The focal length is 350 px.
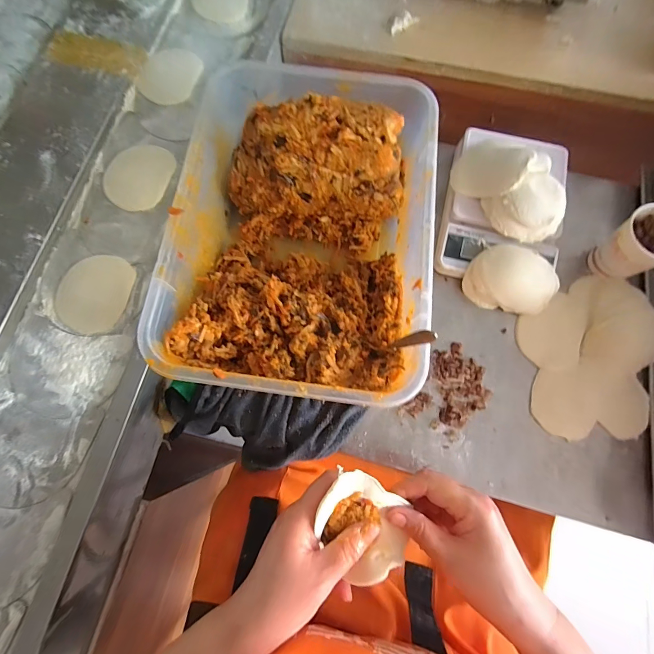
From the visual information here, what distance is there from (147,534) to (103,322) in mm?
301

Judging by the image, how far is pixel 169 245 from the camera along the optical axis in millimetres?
346

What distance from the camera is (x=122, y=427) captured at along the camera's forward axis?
0.39 m

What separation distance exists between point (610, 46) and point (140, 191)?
28.78 inches

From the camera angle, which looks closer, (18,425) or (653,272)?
(18,425)

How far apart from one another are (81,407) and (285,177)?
0.36 m

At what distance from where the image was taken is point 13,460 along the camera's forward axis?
0.39 metres

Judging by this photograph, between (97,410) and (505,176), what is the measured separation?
0.57 m

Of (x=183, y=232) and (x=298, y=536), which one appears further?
(x=183, y=232)

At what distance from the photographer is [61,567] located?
35.0 cm

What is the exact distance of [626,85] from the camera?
508mm

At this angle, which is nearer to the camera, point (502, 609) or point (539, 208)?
point (502, 609)

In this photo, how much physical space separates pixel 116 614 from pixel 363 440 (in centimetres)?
40.3

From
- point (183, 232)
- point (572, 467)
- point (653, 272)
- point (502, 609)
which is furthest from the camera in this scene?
point (653, 272)

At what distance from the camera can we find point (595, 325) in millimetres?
449

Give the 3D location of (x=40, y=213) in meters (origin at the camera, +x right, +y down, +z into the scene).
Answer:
(-0.365, -0.146, 0.443)

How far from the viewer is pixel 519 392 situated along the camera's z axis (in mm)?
445

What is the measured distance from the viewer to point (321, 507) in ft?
0.88

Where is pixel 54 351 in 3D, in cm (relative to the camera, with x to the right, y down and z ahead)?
(-32.8, 3.0, 41.9)

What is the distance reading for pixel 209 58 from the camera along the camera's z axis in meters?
0.53

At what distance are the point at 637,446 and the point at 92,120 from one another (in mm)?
839

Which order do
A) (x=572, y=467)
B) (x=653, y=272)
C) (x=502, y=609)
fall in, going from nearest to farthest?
(x=502, y=609)
(x=572, y=467)
(x=653, y=272)

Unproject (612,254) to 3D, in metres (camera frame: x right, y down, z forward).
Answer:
(0.365, -0.093, 0.445)
